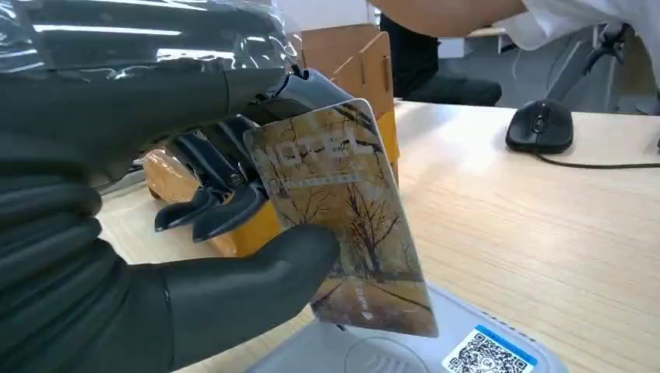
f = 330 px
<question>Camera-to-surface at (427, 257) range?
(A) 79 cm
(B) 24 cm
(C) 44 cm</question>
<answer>(B) 24 cm</answer>
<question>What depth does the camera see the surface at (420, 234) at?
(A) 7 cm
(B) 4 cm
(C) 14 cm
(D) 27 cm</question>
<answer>(D) 27 cm</answer>
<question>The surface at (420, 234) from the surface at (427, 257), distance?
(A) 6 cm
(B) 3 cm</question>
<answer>(B) 3 cm</answer>
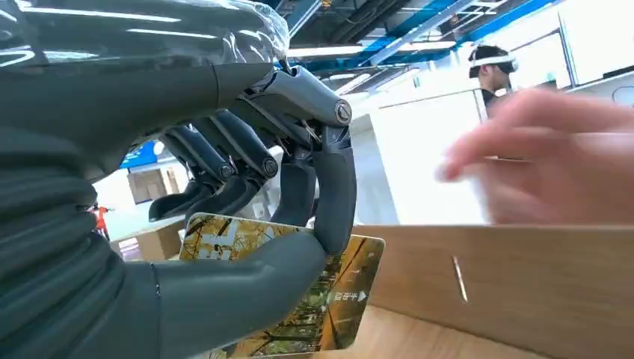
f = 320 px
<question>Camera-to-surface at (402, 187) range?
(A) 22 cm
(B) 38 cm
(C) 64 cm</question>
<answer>(B) 38 cm</answer>
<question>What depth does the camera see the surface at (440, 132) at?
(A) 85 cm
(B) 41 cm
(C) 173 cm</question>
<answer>(B) 41 cm</answer>
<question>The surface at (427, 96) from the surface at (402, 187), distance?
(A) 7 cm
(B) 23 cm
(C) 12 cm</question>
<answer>(C) 12 cm</answer>
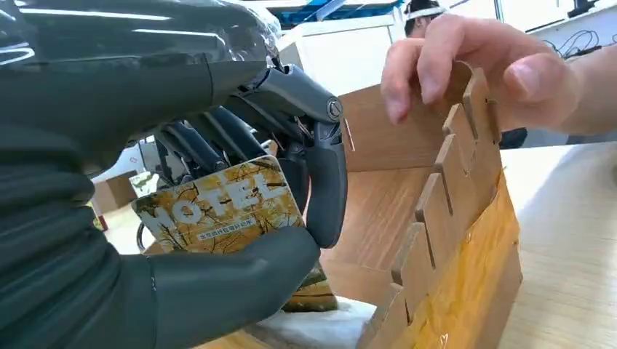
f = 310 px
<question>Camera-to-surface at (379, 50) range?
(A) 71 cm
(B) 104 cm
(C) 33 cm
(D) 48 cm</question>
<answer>(D) 48 cm</answer>
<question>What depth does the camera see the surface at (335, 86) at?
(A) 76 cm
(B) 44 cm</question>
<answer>(B) 44 cm</answer>
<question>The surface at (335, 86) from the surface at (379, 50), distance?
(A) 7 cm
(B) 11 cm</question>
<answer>(B) 11 cm</answer>
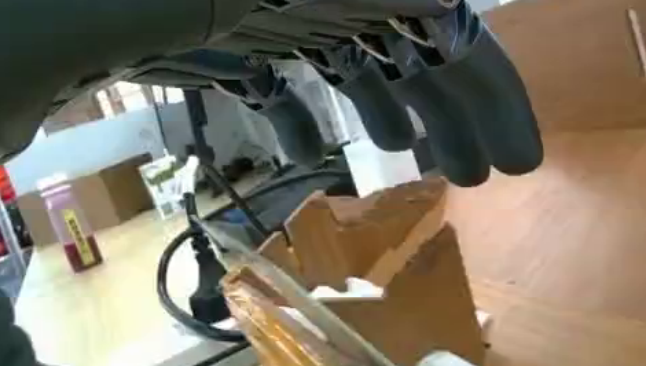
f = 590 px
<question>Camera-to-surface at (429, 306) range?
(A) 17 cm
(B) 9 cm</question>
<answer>(A) 17 cm</answer>
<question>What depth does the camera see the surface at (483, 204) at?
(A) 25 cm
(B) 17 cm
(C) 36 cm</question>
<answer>(A) 25 cm</answer>
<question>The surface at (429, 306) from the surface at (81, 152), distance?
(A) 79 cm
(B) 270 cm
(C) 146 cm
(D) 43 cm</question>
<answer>(C) 146 cm</answer>
